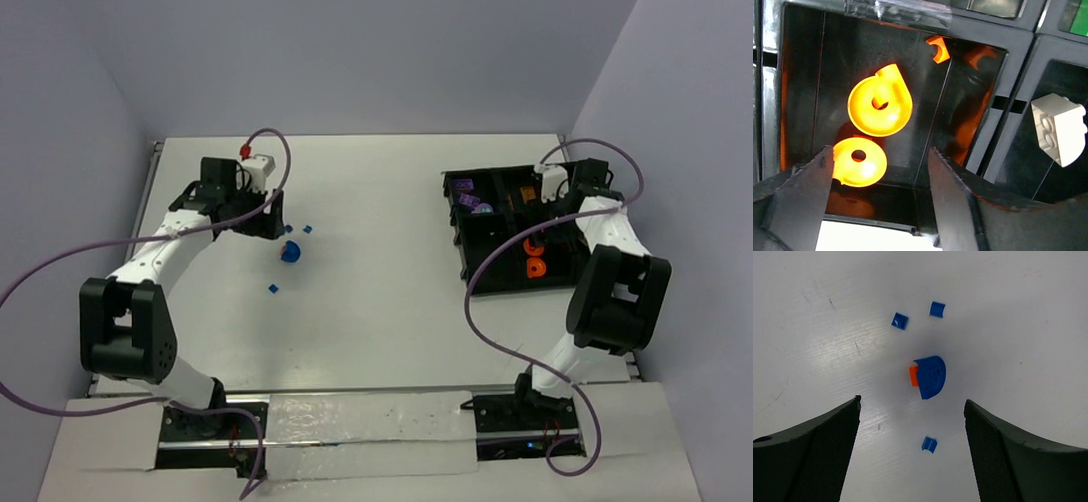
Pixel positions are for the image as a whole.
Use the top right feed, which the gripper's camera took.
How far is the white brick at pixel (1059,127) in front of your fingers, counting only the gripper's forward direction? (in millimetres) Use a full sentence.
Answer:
Along the gripper's pointing direction, the white brick at pixel (1059,127) lies ahead of the fingertips by 31 millimetres.
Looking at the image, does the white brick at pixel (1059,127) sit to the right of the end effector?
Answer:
yes
